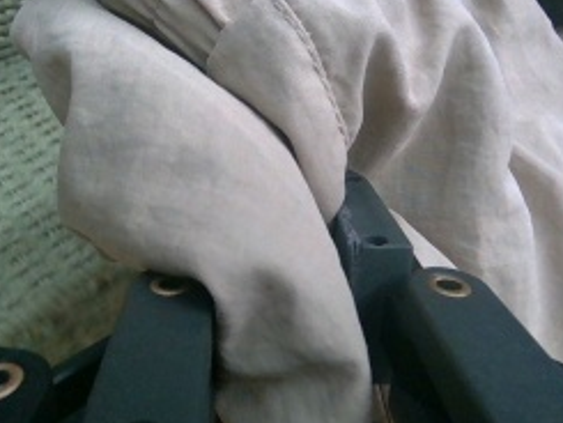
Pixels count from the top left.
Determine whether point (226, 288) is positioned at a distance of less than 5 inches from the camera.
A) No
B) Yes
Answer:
B) Yes
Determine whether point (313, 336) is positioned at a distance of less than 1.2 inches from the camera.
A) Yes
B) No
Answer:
B) No
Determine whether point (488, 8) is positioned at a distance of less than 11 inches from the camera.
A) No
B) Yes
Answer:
B) Yes
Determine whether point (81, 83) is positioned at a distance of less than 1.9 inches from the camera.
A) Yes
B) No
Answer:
B) No
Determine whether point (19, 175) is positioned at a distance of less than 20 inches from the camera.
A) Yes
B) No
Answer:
A) Yes
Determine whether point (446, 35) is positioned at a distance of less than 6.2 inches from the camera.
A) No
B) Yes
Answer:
B) Yes
